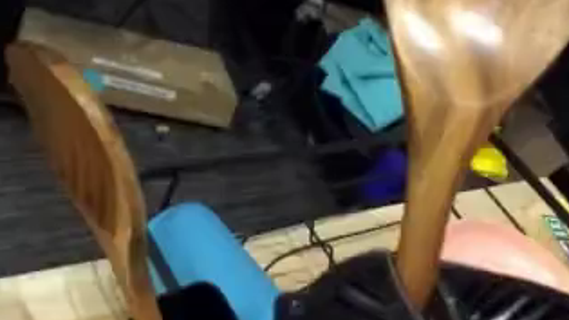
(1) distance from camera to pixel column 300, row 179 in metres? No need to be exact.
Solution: 2.1 m.
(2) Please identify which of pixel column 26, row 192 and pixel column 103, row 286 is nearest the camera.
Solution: Pixel column 103, row 286.
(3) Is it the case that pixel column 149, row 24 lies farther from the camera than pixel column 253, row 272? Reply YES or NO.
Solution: YES.
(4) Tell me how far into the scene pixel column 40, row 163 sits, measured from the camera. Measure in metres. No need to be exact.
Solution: 1.7 m.
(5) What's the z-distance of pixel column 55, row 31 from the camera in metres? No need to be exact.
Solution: 1.8 m.
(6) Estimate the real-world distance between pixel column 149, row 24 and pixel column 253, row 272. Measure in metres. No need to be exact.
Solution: 2.1 m.
